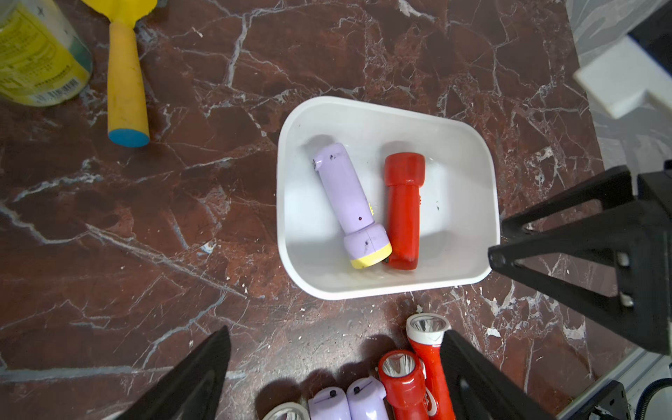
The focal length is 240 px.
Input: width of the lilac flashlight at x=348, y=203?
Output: Roughly 1.4 in.
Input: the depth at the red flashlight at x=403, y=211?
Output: Roughly 10.3 in.
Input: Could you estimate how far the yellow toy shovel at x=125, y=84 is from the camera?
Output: Roughly 7.4 in.
